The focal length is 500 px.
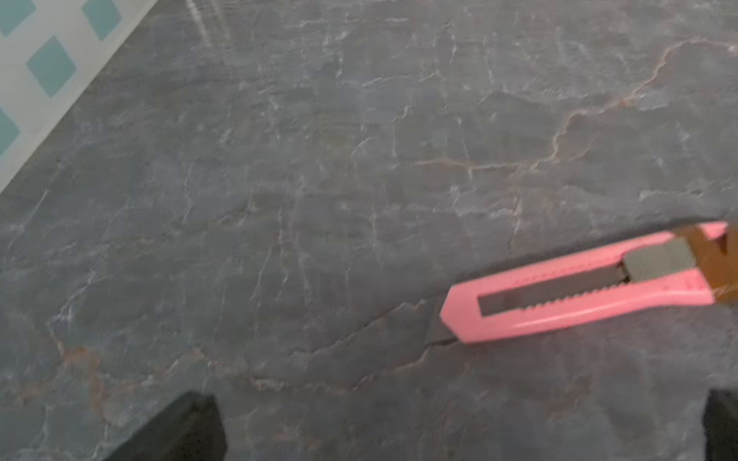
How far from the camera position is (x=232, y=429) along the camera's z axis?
0.219 m

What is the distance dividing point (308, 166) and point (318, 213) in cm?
3.0

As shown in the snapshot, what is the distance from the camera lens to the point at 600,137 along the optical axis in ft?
0.871

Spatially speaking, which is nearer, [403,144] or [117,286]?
[117,286]

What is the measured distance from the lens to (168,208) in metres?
0.278

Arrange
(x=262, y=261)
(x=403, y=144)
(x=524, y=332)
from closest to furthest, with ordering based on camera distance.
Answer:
(x=524, y=332) → (x=262, y=261) → (x=403, y=144)

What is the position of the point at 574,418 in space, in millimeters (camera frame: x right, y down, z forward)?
(82, 68, 200)

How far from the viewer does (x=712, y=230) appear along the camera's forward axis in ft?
0.698

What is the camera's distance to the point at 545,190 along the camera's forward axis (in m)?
0.253

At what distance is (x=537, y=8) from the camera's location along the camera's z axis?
0.331 meters

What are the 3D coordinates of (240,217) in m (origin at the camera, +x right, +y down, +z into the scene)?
(-0.062, -0.008, 0.269)

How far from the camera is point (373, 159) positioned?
0.277 m

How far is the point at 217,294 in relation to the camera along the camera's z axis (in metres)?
0.249

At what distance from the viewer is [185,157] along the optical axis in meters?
0.294

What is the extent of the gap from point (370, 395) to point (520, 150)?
0.461ft

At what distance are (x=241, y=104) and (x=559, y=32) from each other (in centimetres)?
21.3

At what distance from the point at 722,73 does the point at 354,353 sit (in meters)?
0.273

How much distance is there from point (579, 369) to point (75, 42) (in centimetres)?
39.1

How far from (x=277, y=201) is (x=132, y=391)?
0.312 feet

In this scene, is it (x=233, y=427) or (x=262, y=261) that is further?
(x=262, y=261)

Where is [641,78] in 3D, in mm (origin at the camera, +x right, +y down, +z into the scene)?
(172, -89, 285)

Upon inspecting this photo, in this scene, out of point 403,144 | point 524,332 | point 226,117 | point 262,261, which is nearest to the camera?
point 524,332

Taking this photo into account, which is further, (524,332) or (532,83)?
(532,83)
